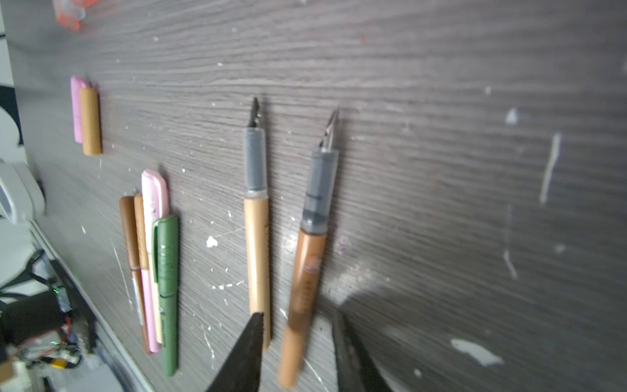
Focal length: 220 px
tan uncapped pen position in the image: <256, 251>
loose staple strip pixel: Loose staple strip not found.
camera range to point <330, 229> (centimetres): 9.4
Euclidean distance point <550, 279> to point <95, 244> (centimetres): 39.1
